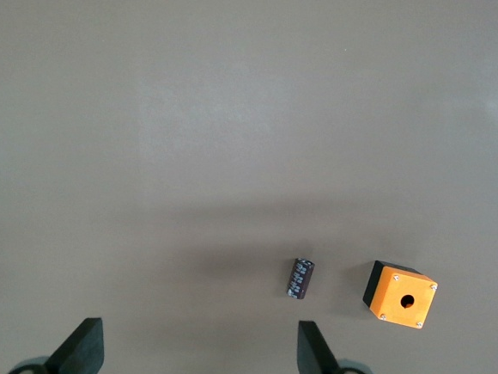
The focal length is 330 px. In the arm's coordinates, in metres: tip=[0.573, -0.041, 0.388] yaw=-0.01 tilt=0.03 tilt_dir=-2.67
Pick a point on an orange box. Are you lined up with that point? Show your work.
Orange box: pixel (399, 292)
Going straight down, the gripper lands at: (223, 212)
Gap right in the picture ≈ 0.267 m
Gap up in the picture ≈ -0.116 m
Picture right, in the arm's axes = (cos(yaw), sin(yaw)) = (cos(-0.01), sin(-0.01)) = (1.000, -0.010)
Picture up, in the arm's axes = (-sin(yaw), cos(yaw)) = (0.010, 1.000)
Move = gap right · picture right + gap up · picture up = 0.267 · (1.000, -0.010) + (-0.116) · (0.010, 1.000) = (0.266, -0.119) m
New position = tip + move = (0.573, -0.041) + (0.266, -0.119) = (0.839, -0.160) m
Distance to move = √(0.266² + (-0.119)²) = 0.291 m
Lined up (within 0.02 m)? 0.291 ≥ 0.02, so no
